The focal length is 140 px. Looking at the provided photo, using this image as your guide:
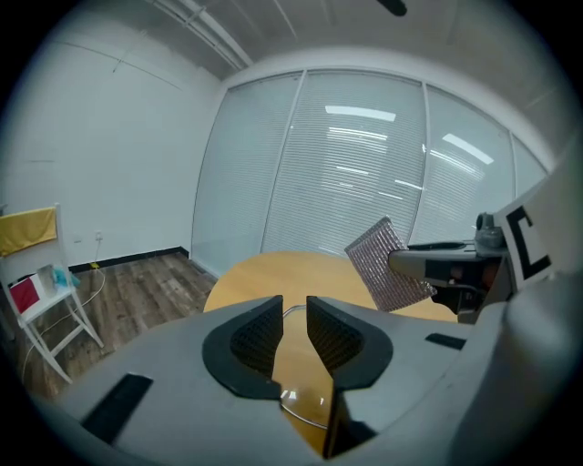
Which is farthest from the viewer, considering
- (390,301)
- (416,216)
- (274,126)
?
(274,126)

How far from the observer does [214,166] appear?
51.29 inches

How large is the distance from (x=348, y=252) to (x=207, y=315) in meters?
0.19

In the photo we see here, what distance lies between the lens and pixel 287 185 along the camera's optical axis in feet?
3.34

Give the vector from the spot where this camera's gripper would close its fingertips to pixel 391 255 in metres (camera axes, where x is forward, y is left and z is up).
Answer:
(0.040, -0.114, 0.023)

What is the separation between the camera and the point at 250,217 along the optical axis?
1165 millimetres

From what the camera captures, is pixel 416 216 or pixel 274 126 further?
pixel 274 126

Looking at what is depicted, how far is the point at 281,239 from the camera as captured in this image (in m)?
1.07

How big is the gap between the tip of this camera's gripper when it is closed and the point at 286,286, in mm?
348

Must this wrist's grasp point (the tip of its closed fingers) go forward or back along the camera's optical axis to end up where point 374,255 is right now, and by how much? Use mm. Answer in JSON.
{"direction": "forward", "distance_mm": 62}

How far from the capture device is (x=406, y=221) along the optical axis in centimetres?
74.4

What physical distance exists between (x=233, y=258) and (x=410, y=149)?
5.584 feet

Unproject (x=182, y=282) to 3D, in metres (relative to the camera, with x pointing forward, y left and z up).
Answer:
(1.121, 1.128, -0.526)

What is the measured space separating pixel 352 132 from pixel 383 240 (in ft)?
3.28

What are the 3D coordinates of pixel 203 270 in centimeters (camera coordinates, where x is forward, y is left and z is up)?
(143.0, 107.6, -47.7)

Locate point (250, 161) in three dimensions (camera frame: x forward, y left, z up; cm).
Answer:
(112.4, 39.4, 62.2)

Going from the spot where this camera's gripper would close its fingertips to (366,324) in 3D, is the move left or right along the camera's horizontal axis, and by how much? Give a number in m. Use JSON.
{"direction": "right", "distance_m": 0.032}

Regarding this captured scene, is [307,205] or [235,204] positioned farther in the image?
[235,204]

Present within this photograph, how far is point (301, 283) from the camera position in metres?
0.47

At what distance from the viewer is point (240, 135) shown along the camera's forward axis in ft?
3.76

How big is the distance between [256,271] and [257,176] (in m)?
0.90

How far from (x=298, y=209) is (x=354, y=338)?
0.97 meters

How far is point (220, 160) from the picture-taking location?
4.131 ft

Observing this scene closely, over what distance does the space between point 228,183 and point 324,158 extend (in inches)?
36.51

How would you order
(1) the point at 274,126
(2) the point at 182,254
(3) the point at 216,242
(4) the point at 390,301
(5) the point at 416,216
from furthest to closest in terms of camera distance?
(2) the point at 182,254
(3) the point at 216,242
(1) the point at 274,126
(5) the point at 416,216
(4) the point at 390,301

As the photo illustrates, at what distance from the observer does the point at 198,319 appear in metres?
0.06

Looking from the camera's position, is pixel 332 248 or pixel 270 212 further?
pixel 270 212
